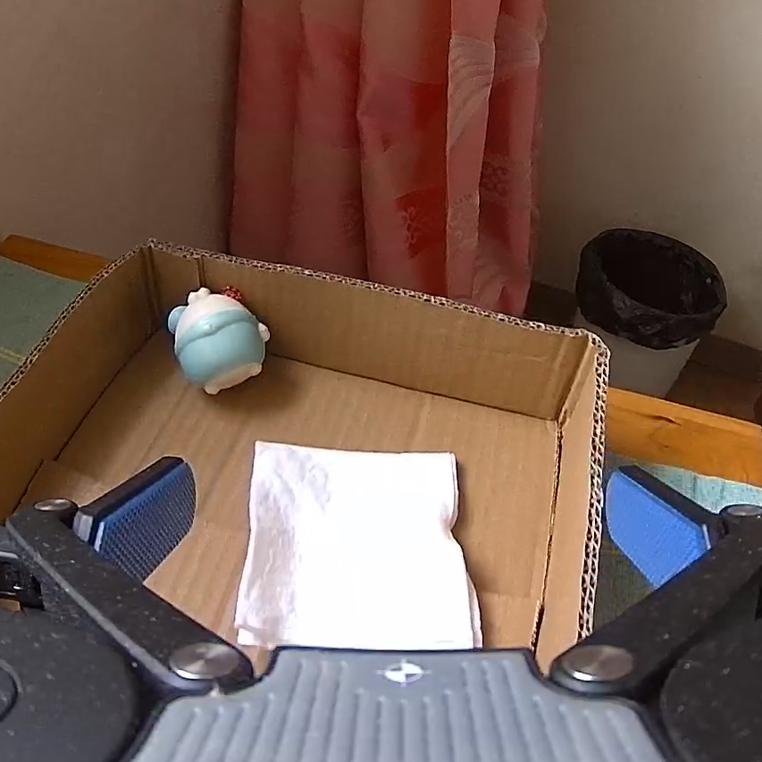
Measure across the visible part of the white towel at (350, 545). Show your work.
Real size ≈ 8.8 cm
Edge pixels: (247, 545), (460, 547)
Size in pixels = sqrt((460 - 247)^2 + (547 - 545)^2) = 213 px
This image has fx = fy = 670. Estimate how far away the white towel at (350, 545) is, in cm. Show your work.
Depth = focal length * real size / size in pixels = 670 * 8.8 / 213 = 27.7 cm
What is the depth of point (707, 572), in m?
0.071
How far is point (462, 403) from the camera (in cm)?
36.1
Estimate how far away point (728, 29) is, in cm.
89.6
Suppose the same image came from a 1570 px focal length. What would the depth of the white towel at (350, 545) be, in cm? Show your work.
Depth = focal length * real size / size in pixels = 1570 * 8.8 / 213 = 64.9 cm
